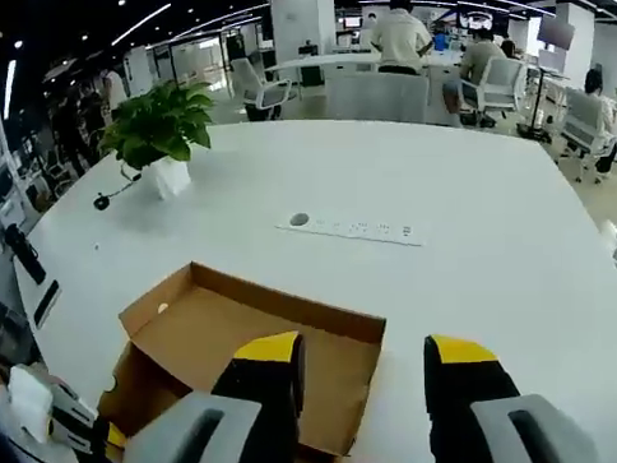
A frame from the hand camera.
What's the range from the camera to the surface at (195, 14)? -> The camera is 442.8 cm from the surface at (195, 14).
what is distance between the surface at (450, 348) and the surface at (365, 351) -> Just about 23.4 cm.
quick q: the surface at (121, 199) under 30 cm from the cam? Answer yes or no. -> No.
